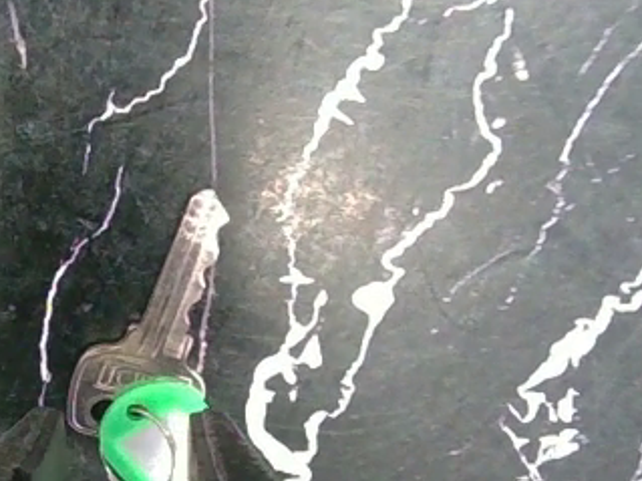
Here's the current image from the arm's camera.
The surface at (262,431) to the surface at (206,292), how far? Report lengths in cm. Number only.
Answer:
3.3
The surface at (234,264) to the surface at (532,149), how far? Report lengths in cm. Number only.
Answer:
5.3
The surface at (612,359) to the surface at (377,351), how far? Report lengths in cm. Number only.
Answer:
4.6
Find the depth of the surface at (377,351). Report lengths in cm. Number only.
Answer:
16.7
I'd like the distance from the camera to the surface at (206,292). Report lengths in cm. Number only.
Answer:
15.5
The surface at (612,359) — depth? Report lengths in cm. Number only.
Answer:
17.7
